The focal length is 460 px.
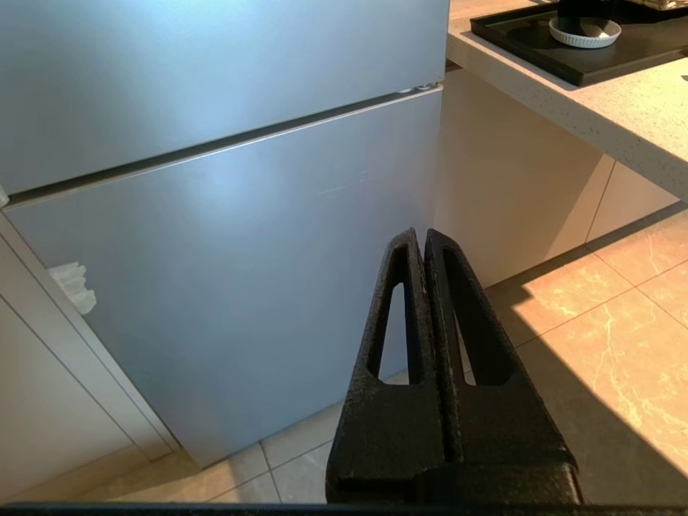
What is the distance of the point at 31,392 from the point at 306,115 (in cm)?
68.5

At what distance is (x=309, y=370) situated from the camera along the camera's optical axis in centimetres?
104.9

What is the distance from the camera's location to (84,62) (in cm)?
52.9

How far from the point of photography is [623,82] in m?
0.605

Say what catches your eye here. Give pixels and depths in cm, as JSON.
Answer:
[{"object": "counter", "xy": [638, 122], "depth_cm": 51.7}, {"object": "bottom panel", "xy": [230, 272], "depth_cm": 78.6}]

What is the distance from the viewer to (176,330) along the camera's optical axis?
808mm

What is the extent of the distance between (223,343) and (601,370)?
100.8cm

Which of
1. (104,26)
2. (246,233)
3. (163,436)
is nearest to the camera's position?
(104,26)

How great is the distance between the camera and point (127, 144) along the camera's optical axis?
0.598 meters

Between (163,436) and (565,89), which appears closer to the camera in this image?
(565,89)

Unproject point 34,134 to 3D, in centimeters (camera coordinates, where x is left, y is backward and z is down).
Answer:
(34.2, -54.9, -13.8)

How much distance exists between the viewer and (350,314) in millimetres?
997

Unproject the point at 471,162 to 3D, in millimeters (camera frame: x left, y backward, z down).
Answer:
(-282, -1006, -209)

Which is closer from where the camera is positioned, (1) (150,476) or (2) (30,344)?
(2) (30,344)

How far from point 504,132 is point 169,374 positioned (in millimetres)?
834

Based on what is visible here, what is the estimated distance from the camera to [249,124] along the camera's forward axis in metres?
0.650

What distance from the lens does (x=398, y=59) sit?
0.690 metres

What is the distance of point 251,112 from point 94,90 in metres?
0.182
